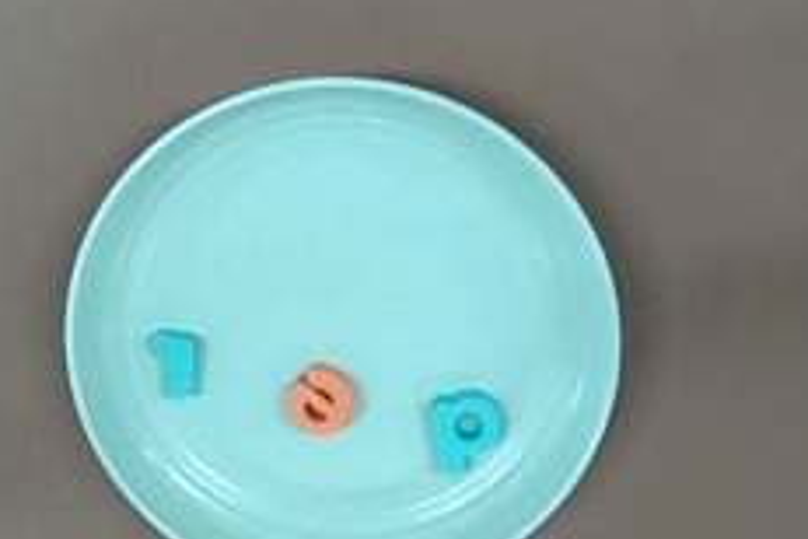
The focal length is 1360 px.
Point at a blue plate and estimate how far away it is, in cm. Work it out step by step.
Pixel: (341, 302)
Edges: (68, 337), (620, 337)
Apparent size = 620 - 68 = 552 px
Physical size: about 19.8 cm
Depth = focal length * physical size / apparent size = 1360 * 19.8 / 552 = 48.8 cm
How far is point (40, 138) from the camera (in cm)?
49.0
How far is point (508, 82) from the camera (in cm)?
47.6
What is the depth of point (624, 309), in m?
0.50
